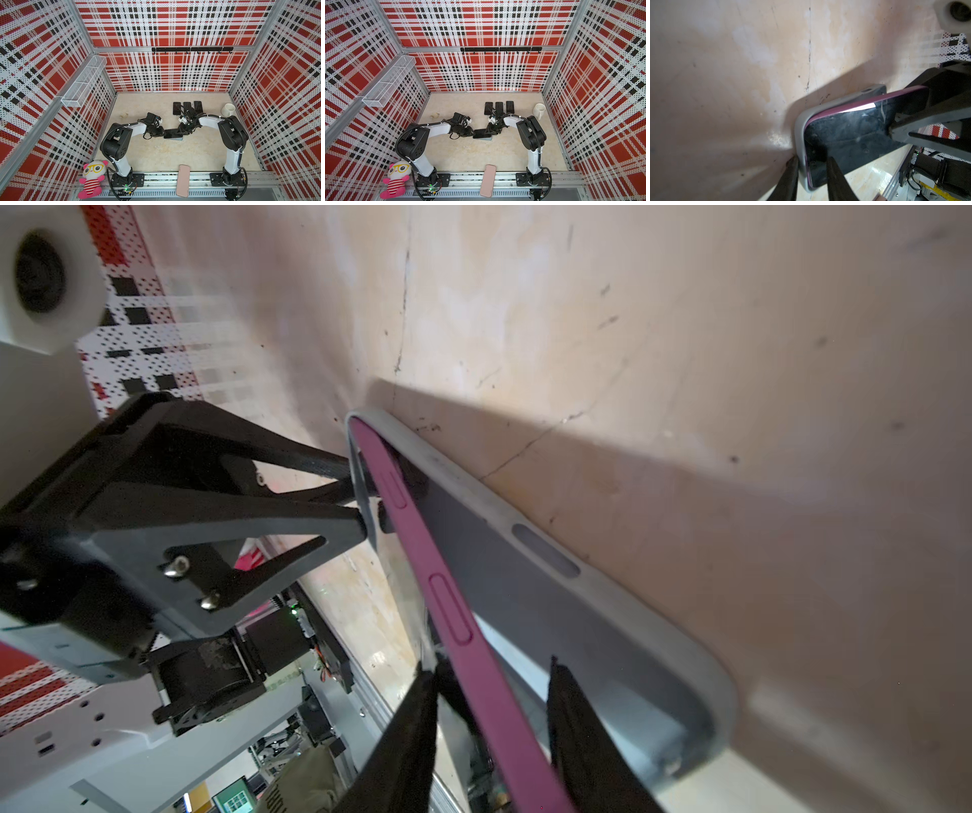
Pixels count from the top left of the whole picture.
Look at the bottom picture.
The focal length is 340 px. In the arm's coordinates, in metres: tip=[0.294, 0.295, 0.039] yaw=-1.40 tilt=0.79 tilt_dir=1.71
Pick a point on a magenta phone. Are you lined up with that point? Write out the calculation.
Magenta phone: at (446, 604)
Where the gripper would land if lowered vertically: (549, 636)
Offset right in the image ≈ -0.004 m
Offset up in the image ≈ 0.033 m
Image right, in the arm's axes = (cos(yaw), sin(yaw)) = (cos(-1.40), sin(-1.40)) = (0.170, -0.985)
Image up, in the arm's axes = (-sin(yaw), cos(yaw)) = (0.985, 0.170)
Move = offset right × image right + offset up × image up = -0.004 × (0.170, -0.985) + 0.033 × (0.985, 0.170) = (0.032, 0.010) m
Goal = tip + move = (0.294, 0.295) + (0.032, 0.010) = (0.326, 0.305) m
Length of the move = √(0.032² + 0.010²) = 0.034 m
Lined up (within 0.02 m)? 0.034 ≥ 0.02, so no
